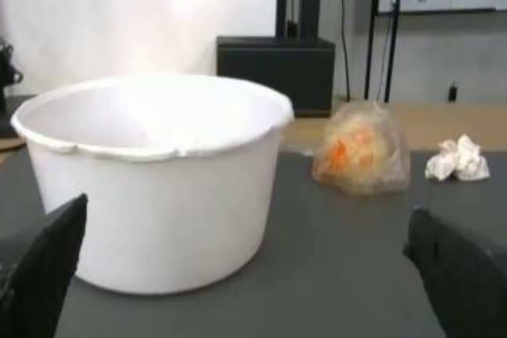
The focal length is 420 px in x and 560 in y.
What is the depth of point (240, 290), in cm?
31.9
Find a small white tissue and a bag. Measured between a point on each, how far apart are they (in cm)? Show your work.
Small white tissue: pixel (458, 158), depth ≈ 48.0 cm
Bag: pixel (363, 158), depth ≈ 44.1 cm
Difference in the image plane ≈ 12.4 cm
Depth difference = 48.0 − 44.1 = 3.9 cm
Distance = √(difference in the image plane² + depth difference²) = √(12.4² + 3.9²) = 13.0 cm
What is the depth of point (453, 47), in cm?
284.5
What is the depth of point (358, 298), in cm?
30.8
